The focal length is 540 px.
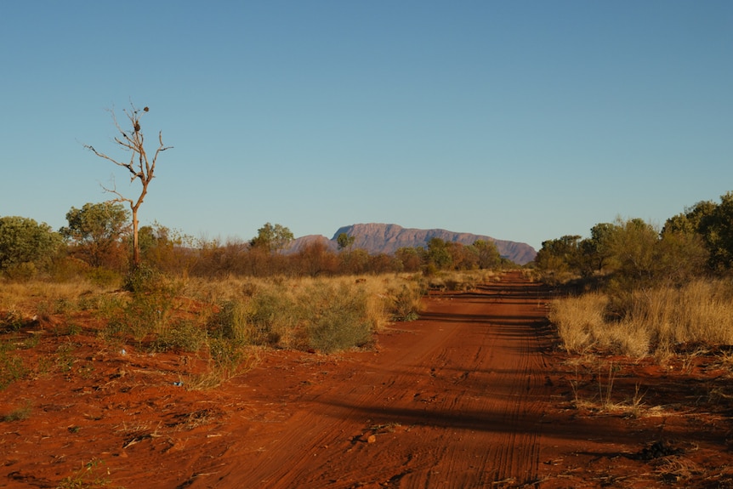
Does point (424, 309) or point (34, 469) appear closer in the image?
point (34, 469)

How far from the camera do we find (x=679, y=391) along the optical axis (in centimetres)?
809

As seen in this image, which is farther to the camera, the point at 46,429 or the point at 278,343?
the point at 278,343

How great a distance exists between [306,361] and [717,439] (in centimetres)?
784

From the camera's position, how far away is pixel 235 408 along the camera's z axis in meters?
7.78

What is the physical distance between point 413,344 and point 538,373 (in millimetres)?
4780

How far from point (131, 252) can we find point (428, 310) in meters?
15.8

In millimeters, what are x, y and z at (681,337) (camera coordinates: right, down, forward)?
(6987, 2055, 11922)

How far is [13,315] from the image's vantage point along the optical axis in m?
13.0

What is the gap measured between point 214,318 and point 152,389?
18.0 ft

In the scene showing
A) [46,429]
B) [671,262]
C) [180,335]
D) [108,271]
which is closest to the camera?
[46,429]

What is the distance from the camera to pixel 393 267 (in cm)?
6125

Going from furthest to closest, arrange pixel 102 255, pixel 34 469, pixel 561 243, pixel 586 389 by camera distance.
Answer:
pixel 561 243, pixel 102 255, pixel 586 389, pixel 34 469

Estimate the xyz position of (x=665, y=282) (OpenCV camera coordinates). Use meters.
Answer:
(10.17, 1.30, 18.30)

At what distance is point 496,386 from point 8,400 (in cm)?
751

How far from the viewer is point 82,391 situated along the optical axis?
8141mm

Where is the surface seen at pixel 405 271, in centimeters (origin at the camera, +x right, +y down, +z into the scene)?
(456, 321, 6338)

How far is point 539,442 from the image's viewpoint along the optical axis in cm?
618

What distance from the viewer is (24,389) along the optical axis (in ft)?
26.7

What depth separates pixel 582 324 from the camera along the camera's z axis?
14219 mm

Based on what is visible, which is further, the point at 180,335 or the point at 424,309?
the point at 424,309

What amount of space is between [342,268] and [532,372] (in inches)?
1587

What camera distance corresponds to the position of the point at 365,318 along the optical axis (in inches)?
693
